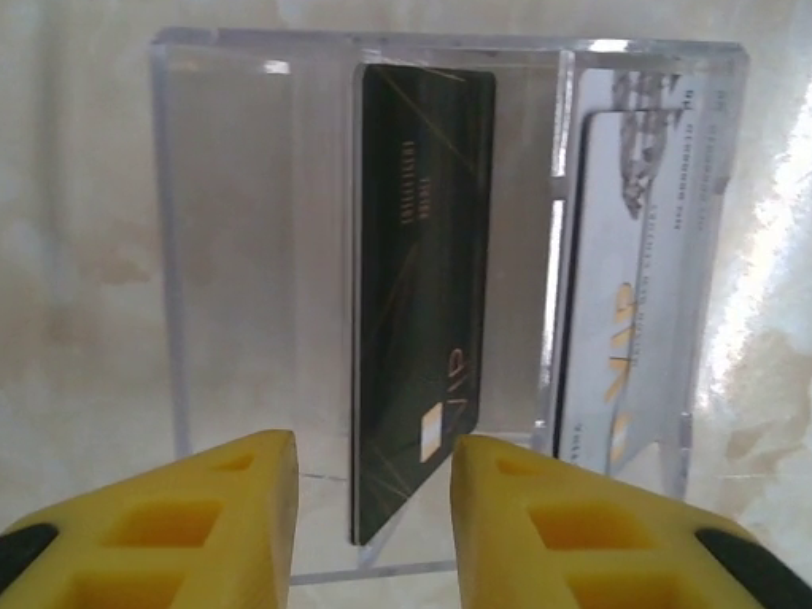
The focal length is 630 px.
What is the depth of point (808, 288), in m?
0.16
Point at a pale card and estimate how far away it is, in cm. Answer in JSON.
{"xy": [639, 294], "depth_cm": 13.8}
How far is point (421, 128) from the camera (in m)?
0.11
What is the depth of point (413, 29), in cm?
15.3
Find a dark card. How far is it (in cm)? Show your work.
Location: (421, 279)
Endpoints: (408, 499), (428, 67)
Apparent span = sqrt((428 - 408)^2 + (499 - 67)^2) = 432 px
Real span ≈ 8.4 cm
Distance from the camera = focal length * real span / apparent span = 630 * 8.4 / 432 = 12.2 cm
